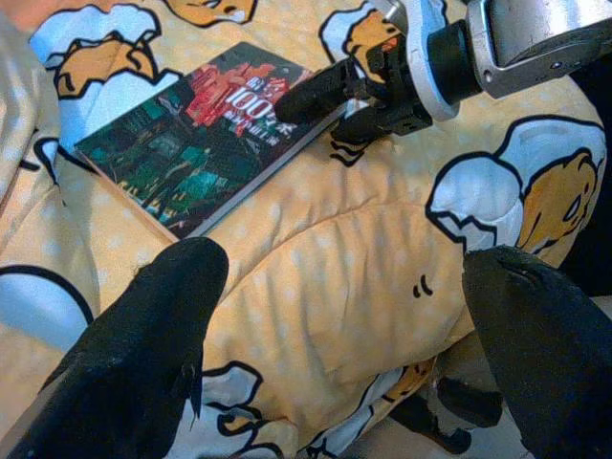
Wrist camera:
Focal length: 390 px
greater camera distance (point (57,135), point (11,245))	point (57,135)
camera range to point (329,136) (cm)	34.9
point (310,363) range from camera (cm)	31.5
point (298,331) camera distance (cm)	30.1
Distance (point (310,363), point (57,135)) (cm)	27.0
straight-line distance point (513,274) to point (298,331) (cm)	23.6
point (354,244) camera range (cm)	31.9
